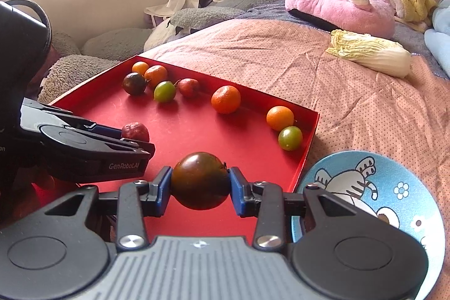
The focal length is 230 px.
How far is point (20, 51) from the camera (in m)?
0.08
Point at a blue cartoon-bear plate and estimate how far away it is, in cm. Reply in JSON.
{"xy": [371, 181], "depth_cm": 22.3}
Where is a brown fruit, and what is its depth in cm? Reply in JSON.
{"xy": [200, 181], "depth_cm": 12.0}
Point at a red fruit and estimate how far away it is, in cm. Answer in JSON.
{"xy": [136, 131], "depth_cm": 23.6}
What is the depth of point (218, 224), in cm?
20.6
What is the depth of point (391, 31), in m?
0.47
